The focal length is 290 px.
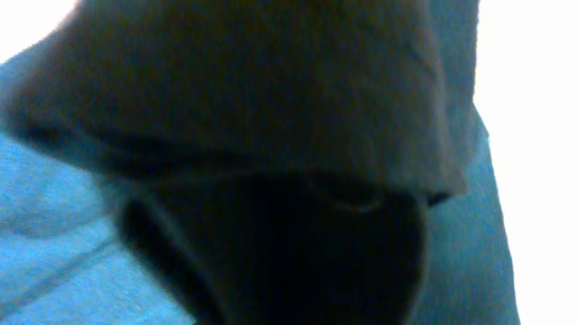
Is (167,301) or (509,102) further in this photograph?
(167,301)

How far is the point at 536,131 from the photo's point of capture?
117mm

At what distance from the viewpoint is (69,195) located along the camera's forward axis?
0.14 metres

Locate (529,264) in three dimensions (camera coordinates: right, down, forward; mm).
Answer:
(112, 48, 134)

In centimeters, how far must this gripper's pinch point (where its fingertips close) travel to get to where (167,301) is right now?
7.5

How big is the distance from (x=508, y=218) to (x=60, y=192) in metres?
0.20

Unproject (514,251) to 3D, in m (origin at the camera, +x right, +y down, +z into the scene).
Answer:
(0.104, 0.041, 0.132)

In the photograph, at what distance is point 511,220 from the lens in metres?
0.13

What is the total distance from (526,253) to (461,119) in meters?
0.07

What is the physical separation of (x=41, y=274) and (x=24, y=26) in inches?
4.53

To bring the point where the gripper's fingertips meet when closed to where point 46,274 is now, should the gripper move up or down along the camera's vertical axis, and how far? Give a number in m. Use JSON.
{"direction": "down", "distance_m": 0.021}

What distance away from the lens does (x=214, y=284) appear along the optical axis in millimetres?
119

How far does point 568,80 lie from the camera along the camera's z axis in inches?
4.36

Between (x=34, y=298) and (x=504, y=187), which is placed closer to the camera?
(x=504, y=187)

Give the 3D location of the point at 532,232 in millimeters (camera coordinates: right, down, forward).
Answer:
(110, 32, 129)

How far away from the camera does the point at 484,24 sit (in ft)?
0.35

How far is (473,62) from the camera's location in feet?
0.36

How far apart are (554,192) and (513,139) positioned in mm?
31

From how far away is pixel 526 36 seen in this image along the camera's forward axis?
0.11m

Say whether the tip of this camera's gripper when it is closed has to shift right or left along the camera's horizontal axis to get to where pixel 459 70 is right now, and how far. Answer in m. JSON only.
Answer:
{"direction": "right", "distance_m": 0.067}

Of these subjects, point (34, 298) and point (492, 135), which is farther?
point (34, 298)

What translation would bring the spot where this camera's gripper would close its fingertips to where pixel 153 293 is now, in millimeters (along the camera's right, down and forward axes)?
(-62, 27, 41)

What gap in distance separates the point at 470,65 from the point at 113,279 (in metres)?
0.18

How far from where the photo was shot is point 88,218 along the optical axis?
0.442ft

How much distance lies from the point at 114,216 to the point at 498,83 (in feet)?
0.56
